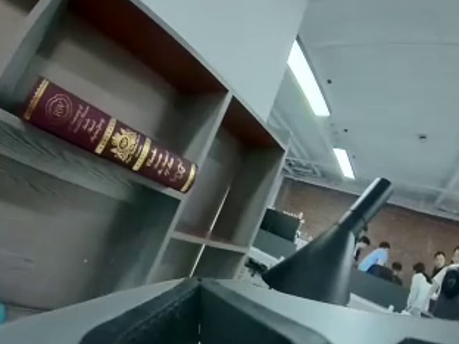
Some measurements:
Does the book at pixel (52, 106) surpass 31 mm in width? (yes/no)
yes
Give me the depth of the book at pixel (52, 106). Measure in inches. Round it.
Roughly 7 in.
